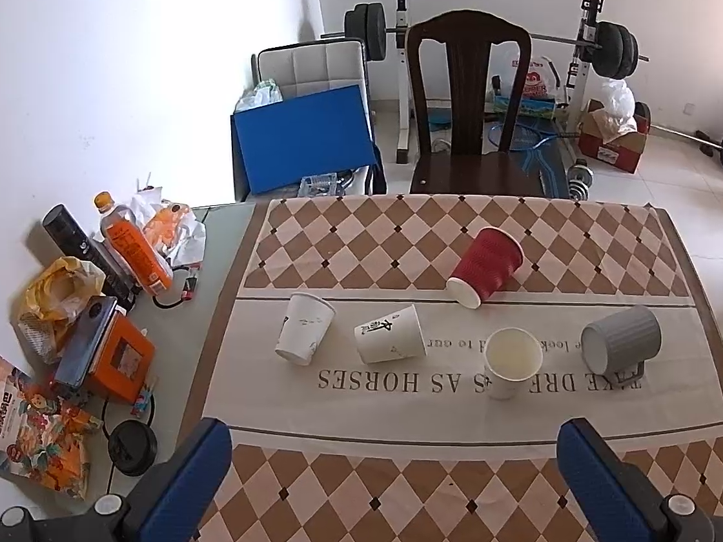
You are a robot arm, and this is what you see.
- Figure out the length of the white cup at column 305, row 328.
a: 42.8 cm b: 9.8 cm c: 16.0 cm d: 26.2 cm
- b
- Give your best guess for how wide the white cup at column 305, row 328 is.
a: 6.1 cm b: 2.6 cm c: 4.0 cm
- a
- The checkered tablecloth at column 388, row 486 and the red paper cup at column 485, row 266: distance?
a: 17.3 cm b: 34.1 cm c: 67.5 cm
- b
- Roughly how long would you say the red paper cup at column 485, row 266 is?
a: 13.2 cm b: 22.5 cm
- a
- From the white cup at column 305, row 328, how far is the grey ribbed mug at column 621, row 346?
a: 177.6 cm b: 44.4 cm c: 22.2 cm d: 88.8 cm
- b
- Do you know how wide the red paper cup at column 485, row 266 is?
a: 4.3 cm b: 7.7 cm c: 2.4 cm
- b
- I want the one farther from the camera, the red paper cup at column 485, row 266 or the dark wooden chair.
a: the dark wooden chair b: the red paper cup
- a
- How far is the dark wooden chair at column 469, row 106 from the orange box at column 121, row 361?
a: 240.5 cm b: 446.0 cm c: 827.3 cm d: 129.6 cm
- d
